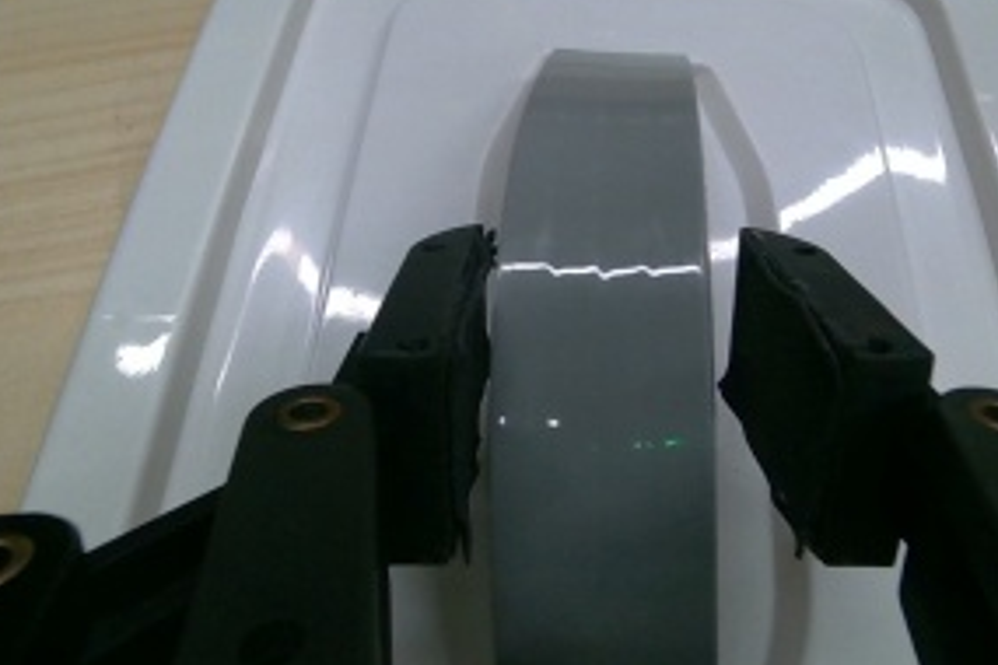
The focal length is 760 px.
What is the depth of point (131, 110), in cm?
15.5
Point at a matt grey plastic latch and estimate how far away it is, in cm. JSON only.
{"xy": [604, 365], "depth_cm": 8.2}
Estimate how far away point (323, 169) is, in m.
0.149
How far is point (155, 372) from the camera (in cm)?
12.6
